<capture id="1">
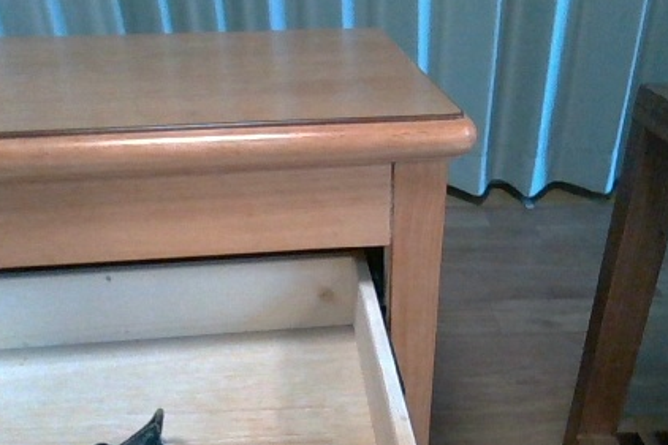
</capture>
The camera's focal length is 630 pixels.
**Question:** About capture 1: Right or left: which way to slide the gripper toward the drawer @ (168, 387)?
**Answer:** Left

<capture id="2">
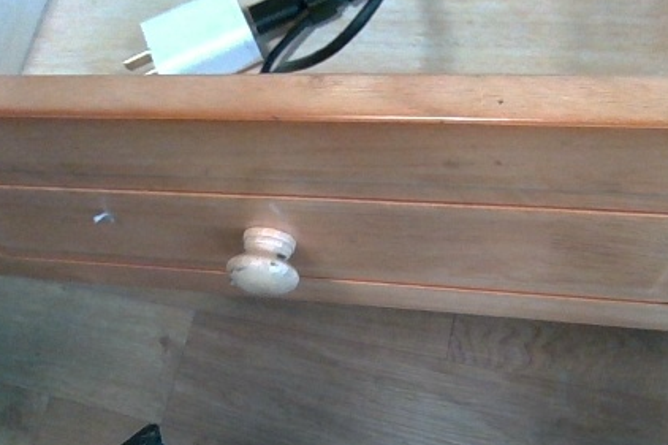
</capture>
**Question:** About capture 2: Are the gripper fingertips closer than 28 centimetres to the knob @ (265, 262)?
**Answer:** Yes

